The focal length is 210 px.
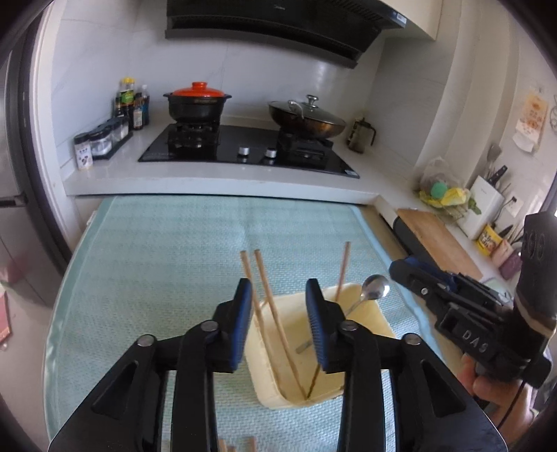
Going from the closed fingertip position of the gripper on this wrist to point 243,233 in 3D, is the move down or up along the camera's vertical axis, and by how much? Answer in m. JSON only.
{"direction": "up", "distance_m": 0.027}

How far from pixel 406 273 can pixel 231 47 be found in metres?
1.06

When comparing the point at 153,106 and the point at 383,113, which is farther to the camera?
the point at 383,113

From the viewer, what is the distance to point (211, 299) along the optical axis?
34.3cm

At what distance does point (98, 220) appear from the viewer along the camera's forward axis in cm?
39.5

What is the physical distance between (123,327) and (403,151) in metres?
1.09

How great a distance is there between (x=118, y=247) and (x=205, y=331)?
41.9 cm

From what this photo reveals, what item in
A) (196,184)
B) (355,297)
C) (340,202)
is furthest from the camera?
(340,202)

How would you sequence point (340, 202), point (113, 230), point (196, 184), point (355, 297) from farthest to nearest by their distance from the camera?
point (340, 202)
point (196, 184)
point (113, 230)
point (355, 297)

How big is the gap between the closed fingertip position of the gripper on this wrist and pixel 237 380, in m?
0.22

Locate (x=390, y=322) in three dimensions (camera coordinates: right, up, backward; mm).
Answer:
(235, -191, -369)

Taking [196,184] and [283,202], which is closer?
[196,184]

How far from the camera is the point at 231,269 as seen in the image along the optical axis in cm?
40.1

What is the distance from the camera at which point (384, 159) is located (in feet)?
2.96

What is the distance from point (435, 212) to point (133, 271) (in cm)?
99.1

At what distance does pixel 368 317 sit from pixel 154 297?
339 millimetres

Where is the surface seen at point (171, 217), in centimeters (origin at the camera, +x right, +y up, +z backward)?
(-24.9, 2.8, -46.3)

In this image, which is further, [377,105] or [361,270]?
[377,105]

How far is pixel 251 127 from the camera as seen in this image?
0.95 metres

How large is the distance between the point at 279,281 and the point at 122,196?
1.562 ft

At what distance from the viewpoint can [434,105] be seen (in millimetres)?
574

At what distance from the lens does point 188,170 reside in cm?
53.4

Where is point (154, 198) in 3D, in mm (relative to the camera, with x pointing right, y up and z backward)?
(-321, 82, -497)

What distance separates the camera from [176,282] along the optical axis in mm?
347

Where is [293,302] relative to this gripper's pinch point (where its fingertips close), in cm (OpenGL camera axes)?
(2.0, -5.1, -11.2)

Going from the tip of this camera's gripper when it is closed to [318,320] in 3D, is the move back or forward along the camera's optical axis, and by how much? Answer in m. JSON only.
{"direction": "back", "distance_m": 0.040}

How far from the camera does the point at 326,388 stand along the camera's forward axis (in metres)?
0.25
